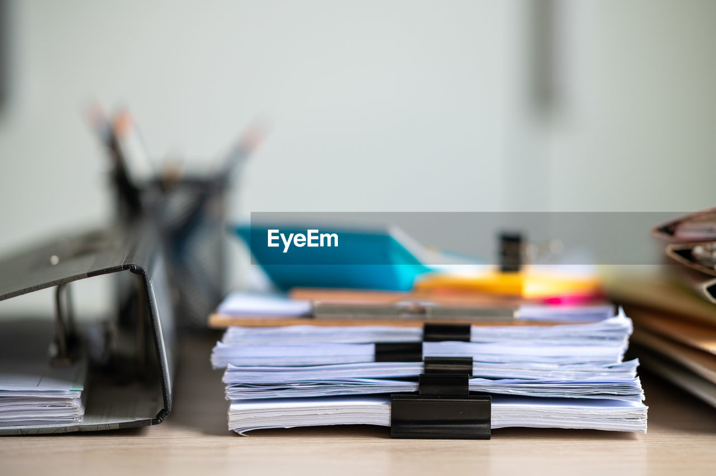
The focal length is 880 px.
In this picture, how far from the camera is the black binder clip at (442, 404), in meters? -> ~0.443 m.
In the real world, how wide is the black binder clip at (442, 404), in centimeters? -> ~5.1 cm.
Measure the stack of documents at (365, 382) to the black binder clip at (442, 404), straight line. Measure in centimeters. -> ~4.0 cm.
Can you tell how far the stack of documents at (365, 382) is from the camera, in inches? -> ~17.6 in.
